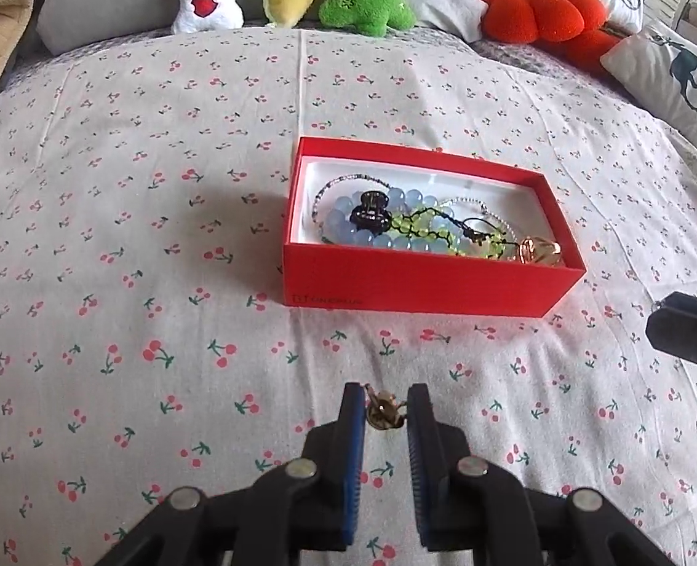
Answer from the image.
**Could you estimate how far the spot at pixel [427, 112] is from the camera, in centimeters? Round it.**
35 cm

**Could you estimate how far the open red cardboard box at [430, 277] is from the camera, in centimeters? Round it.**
20 cm

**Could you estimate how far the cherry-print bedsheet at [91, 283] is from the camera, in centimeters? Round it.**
20 cm

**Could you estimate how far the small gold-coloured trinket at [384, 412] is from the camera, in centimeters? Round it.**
12 cm

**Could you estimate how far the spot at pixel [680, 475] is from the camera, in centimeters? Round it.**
16 cm

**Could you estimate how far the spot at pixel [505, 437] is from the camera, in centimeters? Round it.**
18 cm

